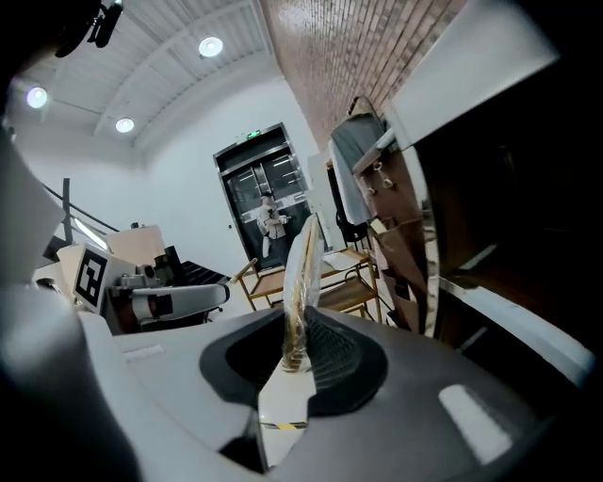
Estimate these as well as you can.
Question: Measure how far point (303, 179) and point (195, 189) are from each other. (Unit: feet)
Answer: around 9.2 feet

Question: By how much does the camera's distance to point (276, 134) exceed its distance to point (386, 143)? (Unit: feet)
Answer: around 9.0 feet

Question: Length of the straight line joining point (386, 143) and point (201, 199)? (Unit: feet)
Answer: around 13.4 feet

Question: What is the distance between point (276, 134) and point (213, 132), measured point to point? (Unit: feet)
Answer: around 5.5 feet

